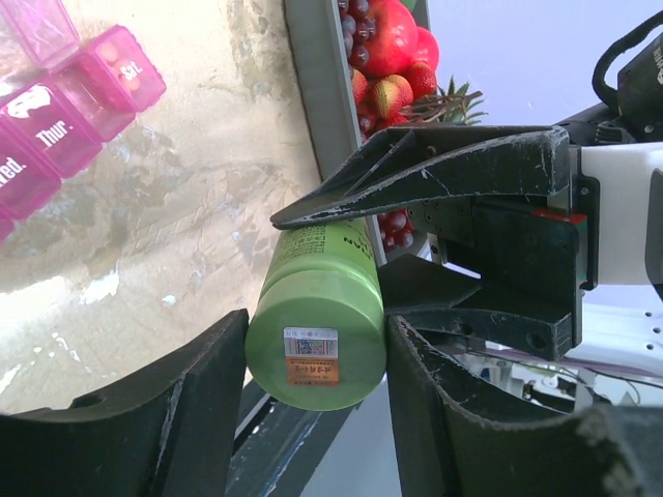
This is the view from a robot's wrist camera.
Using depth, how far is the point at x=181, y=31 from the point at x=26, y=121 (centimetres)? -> 13.4
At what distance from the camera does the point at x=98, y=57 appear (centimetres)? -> 20.4
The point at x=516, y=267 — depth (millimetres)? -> 181
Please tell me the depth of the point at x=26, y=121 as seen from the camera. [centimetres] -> 17.8
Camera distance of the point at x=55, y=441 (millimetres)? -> 44
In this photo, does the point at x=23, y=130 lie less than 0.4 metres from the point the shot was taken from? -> Yes
